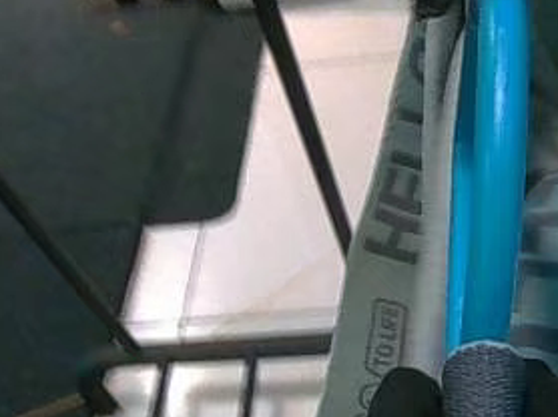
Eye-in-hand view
the point at <251, 255> further than 31 in from cam
A) Yes B) No
A
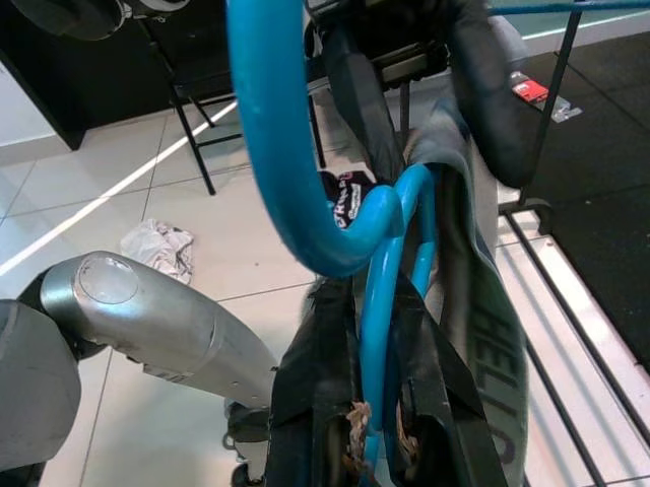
the point at <285, 194> further than 5 in from cam
A) Yes B) No
B
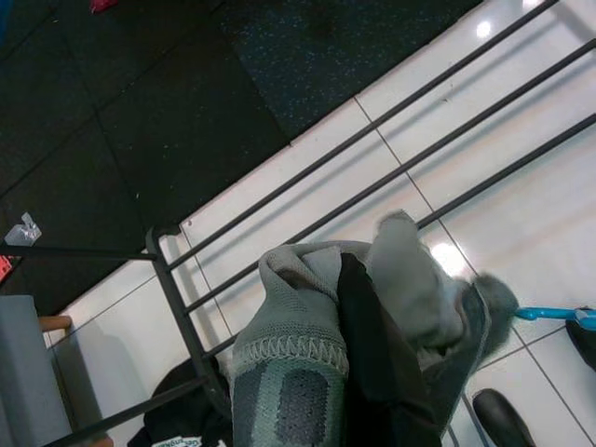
the point at <236, 163> further than 52 in from cam
A) Yes B) No
B
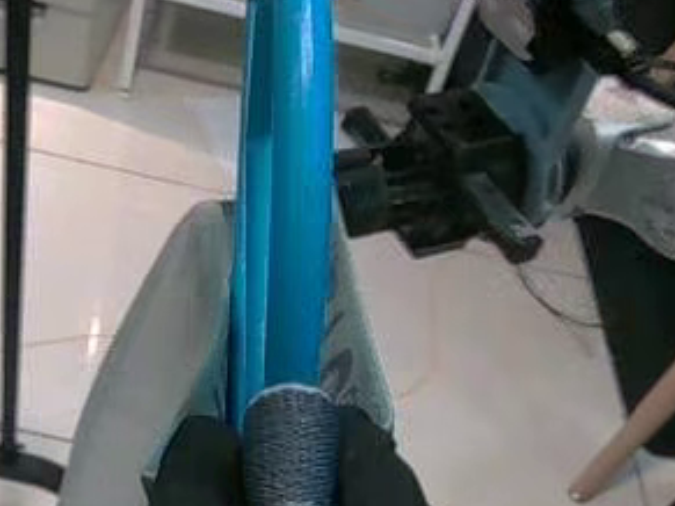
the point at <376, 147> further than 6 in from cam
A) No B) Yes
B
